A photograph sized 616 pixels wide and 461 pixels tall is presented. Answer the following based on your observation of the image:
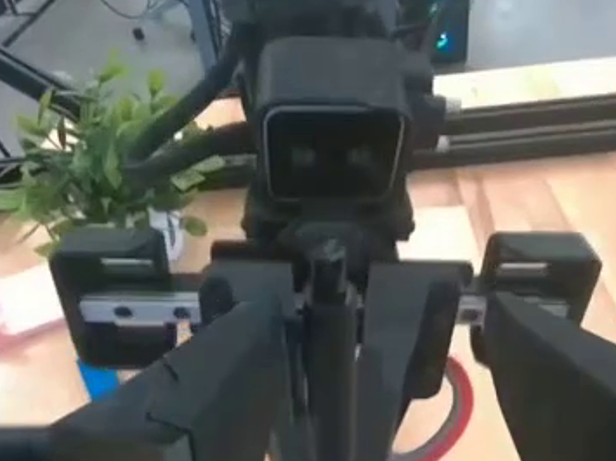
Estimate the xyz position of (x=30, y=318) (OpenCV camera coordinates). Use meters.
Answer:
(-0.219, 0.069, 0.452)

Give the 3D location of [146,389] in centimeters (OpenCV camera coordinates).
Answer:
(-2.0, 1.9, 6.9)

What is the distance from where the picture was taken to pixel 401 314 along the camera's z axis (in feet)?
0.551

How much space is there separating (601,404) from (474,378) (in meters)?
0.311

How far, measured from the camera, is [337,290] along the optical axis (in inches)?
4.61

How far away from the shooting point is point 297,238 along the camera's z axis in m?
0.190

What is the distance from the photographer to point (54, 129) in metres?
0.431

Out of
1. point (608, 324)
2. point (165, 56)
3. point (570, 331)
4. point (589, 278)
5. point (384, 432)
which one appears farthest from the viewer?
point (165, 56)

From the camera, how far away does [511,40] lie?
266.4cm

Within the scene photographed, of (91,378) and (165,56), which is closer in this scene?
(91,378)

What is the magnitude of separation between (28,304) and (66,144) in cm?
13.8

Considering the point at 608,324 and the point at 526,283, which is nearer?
the point at 526,283

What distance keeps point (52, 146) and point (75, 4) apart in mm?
3865

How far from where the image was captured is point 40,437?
0.039 m

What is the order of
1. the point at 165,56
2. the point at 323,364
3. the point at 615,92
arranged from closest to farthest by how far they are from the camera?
1. the point at 323,364
2. the point at 615,92
3. the point at 165,56

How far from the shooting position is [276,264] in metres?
0.184

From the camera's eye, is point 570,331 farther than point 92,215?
No

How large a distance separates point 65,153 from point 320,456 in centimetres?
36.1

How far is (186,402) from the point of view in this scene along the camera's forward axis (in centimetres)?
6.6

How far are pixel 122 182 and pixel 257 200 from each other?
0.794 feet

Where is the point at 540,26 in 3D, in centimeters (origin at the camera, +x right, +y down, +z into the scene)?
(114.2, -99.9, 273.6)

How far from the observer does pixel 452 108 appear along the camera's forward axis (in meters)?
0.593

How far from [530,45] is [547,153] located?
235.2cm
